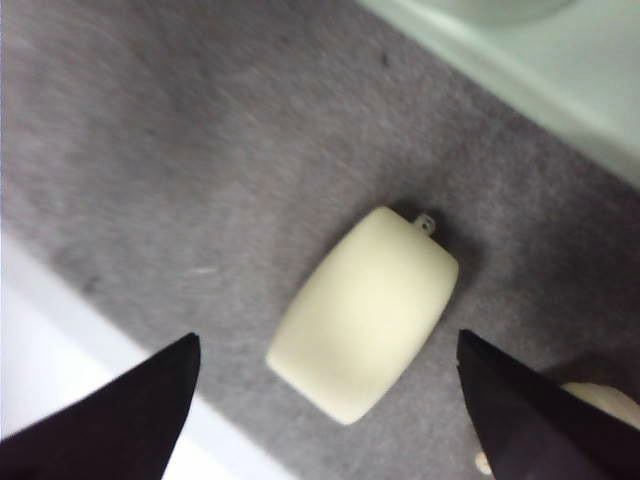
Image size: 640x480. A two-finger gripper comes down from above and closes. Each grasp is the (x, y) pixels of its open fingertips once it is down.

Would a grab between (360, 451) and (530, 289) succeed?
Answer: No

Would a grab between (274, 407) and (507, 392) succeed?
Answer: No

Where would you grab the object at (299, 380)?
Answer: [[295, 250], [446, 360]]

